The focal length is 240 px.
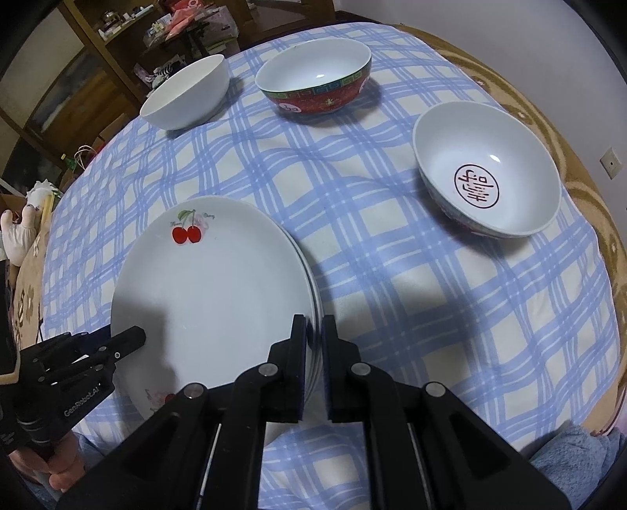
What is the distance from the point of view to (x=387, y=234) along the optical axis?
0.15m

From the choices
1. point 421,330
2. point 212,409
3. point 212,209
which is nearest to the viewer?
point 212,409

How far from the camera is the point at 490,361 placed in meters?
0.12

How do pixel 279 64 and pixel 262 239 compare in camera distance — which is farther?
pixel 279 64

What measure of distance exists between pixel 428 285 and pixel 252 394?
121 mm

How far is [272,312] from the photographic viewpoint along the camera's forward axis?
0.496 feet

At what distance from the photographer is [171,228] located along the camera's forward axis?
175 mm

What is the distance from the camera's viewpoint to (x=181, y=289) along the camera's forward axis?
178 mm

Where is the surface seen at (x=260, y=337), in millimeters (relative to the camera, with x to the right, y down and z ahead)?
(-35, 51, 152)

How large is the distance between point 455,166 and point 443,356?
0.14m

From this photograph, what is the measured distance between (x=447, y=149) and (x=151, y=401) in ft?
1.02

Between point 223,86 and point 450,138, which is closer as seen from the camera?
point 450,138

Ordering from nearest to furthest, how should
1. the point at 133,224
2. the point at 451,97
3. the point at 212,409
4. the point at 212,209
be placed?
the point at 212,409, the point at 212,209, the point at 451,97, the point at 133,224

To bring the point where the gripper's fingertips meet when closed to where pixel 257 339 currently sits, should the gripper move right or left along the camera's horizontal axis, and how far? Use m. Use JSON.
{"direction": "left", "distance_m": 0.038}

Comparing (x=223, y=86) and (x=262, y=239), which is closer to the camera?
(x=262, y=239)

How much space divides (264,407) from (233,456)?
0.03m

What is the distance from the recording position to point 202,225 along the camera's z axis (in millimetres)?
174

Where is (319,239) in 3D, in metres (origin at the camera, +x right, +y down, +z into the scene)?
(0.005, -0.014, 0.168)

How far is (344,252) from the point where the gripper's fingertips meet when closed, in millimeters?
56

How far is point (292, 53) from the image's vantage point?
7.52 inches

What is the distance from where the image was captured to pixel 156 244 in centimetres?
17.6

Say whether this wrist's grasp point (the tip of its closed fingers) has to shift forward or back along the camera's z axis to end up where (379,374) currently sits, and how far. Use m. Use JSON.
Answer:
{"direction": "back", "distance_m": 0.056}

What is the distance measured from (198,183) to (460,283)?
0.789 feet

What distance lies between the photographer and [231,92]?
266 mm

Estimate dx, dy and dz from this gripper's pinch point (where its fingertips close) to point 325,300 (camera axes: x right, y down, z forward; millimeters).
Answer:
(7, -10, 32)

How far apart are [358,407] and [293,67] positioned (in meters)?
0.29

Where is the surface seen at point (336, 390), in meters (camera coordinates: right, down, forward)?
(0.008, 0.043, 0.072)
